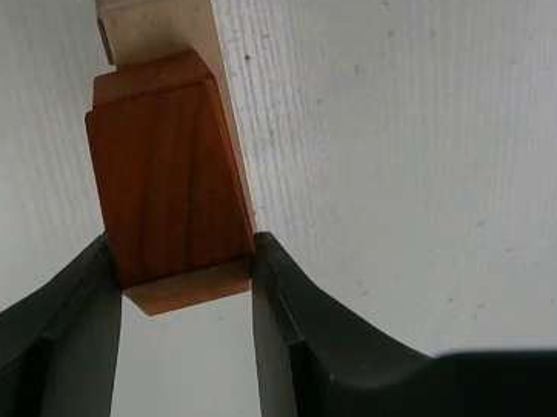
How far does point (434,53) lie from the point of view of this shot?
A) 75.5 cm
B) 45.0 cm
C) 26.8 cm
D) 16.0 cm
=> C)
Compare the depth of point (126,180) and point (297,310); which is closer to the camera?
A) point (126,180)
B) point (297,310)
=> B)
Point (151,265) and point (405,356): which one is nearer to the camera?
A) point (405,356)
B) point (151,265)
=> A)
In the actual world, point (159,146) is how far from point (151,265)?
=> 2.7 cm.
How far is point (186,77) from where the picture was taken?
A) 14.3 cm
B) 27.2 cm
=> A)
